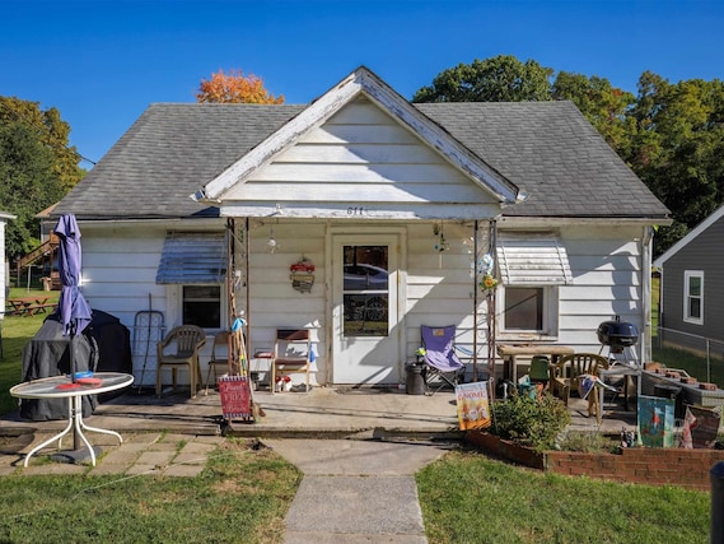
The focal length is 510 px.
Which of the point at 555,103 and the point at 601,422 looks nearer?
the point at 601,422

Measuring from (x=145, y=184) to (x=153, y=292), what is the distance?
2062 mm

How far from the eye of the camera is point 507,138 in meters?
10.5

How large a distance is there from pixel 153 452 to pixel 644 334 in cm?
743

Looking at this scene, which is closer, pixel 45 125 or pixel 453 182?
pixel 453 182

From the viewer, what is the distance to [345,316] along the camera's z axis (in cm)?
826

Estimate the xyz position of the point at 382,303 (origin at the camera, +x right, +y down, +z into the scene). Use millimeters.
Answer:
(332, 519, 8292)

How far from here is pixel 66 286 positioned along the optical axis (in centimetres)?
600

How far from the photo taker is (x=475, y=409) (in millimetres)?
6012

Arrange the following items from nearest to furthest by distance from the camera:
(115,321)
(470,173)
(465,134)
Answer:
1. (470,173)
2. (115,321)
3. (465,134)

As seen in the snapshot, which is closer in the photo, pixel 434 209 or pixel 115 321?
pixel 434 209

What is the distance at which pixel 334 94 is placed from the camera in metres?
6.47

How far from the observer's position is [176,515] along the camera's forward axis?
424 cm

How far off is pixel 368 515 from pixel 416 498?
0.55m

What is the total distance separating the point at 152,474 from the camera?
16.8ft

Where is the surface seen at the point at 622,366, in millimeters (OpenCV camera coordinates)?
(3742, 1351, 7311)

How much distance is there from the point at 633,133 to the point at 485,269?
101 ft

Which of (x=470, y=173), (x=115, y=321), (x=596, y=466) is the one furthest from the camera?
(x=115, y=321)

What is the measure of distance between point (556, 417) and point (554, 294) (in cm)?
322

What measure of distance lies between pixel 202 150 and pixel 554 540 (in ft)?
28.9

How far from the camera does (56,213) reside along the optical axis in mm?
7678

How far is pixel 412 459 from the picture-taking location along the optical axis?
18.5ft

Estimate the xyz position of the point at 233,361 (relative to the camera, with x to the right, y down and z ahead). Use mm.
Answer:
(-1681, 1165, 6618)
